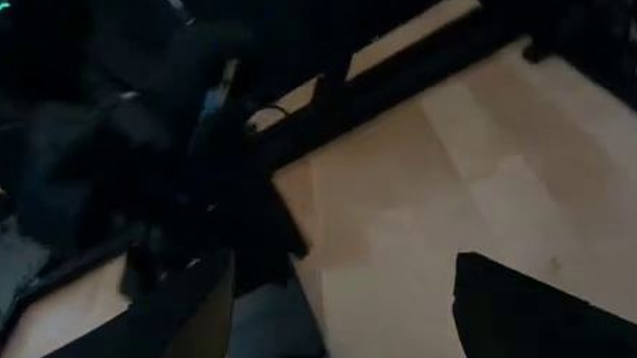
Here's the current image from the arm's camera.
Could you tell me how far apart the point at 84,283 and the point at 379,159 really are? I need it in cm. About 43.1cm apart.
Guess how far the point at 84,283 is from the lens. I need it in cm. It's about 59.6cm away.
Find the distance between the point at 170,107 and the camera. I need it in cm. Maybe 23.7cm.
